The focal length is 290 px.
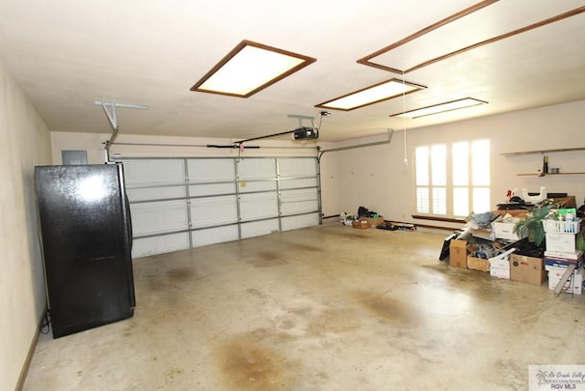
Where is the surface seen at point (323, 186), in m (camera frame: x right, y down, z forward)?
(0.95, -0.27, 9.04)

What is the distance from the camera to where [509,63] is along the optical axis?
2.86 m

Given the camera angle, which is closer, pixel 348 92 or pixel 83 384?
pixel 83 384

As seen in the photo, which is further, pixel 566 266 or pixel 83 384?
pixel 566 266

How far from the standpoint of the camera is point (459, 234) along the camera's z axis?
16.5ft

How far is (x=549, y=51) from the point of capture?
103 inches

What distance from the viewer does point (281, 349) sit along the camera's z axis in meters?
2.58

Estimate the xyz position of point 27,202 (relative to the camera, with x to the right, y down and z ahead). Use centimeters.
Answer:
(-269, 7, 297)

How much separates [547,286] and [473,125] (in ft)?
11.9

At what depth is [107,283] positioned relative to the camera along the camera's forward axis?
10.5 ft

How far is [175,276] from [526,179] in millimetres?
6478

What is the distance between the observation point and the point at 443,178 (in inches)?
263

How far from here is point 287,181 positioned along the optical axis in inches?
326

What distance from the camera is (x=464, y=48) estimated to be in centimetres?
244

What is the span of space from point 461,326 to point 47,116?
5817 millimetres

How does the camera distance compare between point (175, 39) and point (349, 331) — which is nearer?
point (175, 39)

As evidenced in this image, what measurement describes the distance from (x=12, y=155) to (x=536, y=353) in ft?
15.2

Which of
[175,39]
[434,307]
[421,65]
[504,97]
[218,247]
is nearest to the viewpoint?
[175,39]

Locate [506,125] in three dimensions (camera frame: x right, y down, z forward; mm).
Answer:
(4104, -1352, 5632)

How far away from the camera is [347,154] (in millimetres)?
8890

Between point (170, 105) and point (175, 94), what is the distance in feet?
1.87

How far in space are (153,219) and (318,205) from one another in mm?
4597

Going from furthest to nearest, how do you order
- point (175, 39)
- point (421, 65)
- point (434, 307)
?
1. point (434, 307)
2. point (421, 65)
3. point (175, 39)
